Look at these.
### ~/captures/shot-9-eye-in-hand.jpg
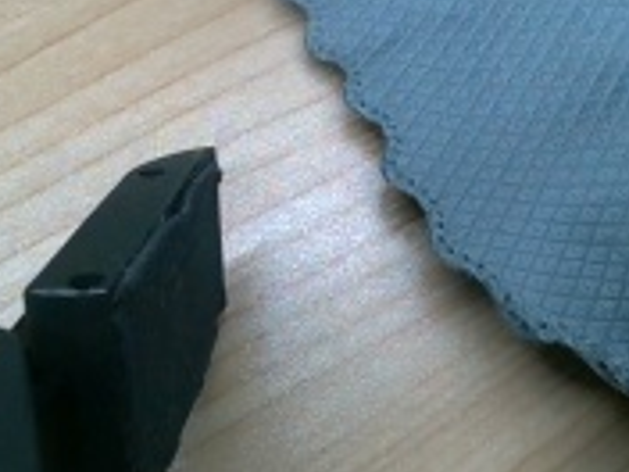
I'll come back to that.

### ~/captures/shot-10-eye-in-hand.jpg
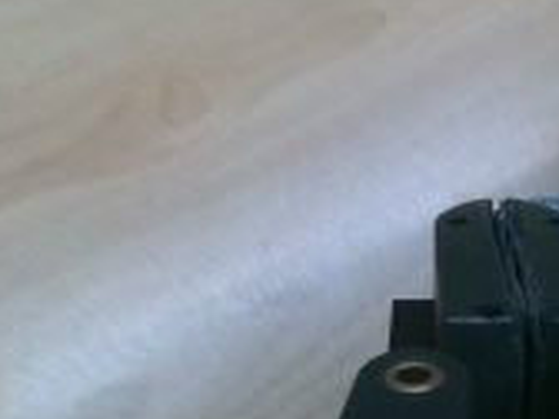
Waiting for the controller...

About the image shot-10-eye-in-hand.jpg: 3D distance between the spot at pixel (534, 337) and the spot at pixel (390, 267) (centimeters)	8.9
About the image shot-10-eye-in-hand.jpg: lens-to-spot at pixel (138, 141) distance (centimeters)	18.0
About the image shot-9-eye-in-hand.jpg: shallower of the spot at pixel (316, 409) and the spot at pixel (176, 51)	spot at pixel (316, 409)
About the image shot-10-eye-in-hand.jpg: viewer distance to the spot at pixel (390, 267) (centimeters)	16.4
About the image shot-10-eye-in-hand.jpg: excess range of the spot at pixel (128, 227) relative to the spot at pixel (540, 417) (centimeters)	9.5
